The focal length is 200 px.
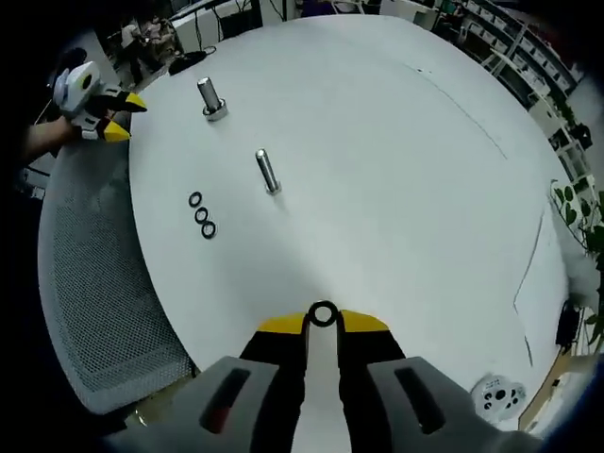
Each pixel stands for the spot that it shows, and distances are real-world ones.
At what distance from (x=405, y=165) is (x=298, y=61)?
0.939ft

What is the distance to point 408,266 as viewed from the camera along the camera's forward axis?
0.184 m

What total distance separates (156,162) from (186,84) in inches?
8.76

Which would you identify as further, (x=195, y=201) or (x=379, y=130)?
(x=379, y=130)

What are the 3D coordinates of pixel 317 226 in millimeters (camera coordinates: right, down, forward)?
(2, 1, 195)

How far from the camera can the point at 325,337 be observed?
16.4cm

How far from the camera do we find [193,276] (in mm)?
177

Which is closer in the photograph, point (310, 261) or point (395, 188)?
point (310, 261)

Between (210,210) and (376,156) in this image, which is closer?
(210,210)

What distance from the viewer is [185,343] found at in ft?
0.506

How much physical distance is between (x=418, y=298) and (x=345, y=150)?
0.601 ft

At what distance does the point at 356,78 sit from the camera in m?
0.269

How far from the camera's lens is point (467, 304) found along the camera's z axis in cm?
17.0

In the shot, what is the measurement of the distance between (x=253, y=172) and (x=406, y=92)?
11.50 inches

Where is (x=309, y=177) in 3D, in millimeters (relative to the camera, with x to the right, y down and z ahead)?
(-7, -50, 210)

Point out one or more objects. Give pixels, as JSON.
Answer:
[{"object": "small white puck", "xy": [495, 394]}]

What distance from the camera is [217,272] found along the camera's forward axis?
0.180 meters

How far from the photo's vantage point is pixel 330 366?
15.5 cm
